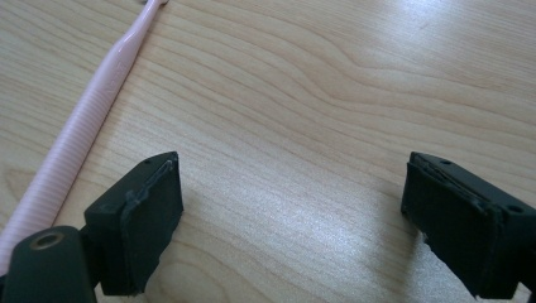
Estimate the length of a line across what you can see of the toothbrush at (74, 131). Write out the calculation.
Real size ≈ 1.2 cm
Edges: (65, 126), (92, 142)
Size in the image = √((92 − 65)² + (142 − 126)²) = 31 px
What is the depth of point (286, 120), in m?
0.121
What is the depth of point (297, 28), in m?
0.150
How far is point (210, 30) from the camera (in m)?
0.149
